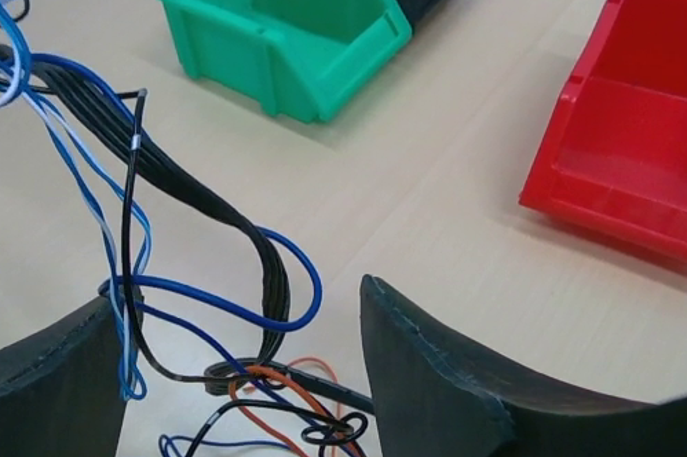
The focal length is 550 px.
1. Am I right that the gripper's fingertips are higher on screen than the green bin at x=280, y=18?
No.
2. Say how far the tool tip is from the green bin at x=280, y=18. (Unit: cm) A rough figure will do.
42 cm.
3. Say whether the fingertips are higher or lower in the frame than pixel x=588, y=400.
Higher.
